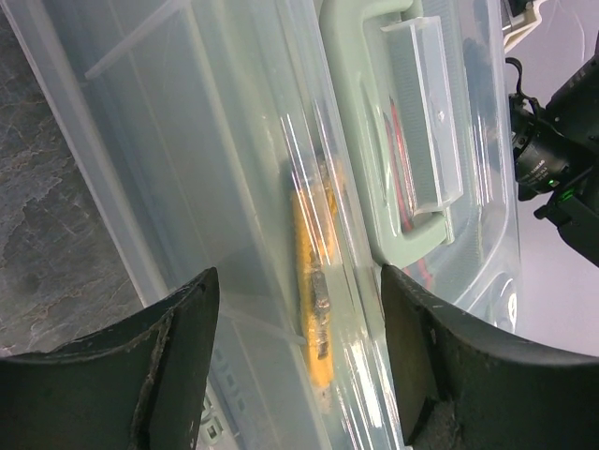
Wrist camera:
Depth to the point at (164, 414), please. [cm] Roughly 8.7 centimeters.
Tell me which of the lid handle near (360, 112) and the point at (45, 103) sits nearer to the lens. The lid handle near (360, 112).
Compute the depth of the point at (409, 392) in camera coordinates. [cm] Roughly 10.6 centimeters.
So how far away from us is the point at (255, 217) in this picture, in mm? Roughly 129 millimeters.
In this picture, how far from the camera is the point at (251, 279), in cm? Roughly 13.9 centimeters.
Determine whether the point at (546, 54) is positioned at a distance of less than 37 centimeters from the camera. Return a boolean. False
